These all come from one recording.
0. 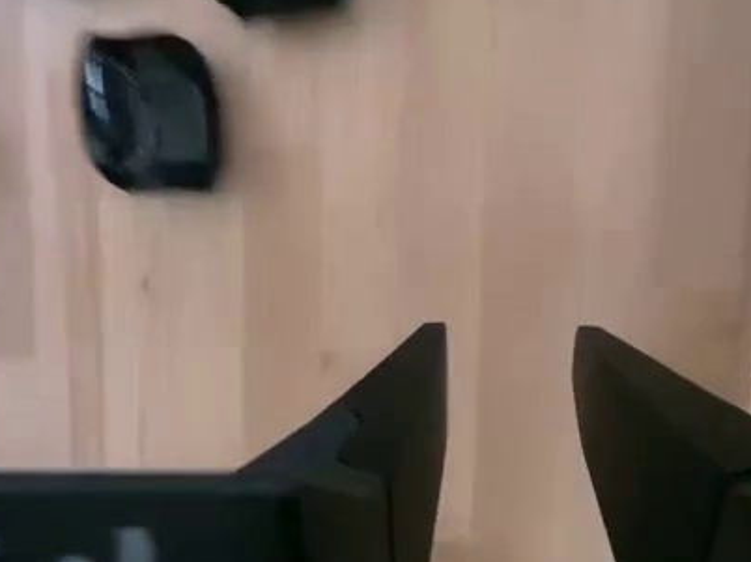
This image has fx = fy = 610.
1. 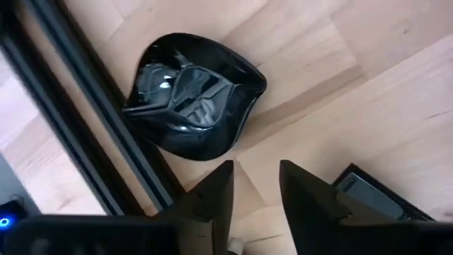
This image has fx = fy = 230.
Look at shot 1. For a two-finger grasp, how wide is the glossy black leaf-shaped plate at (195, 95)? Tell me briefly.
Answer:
That'd be about 8.4 centimeters.
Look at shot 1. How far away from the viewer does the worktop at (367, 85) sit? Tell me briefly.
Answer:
Looks like 14.8 centimeters.
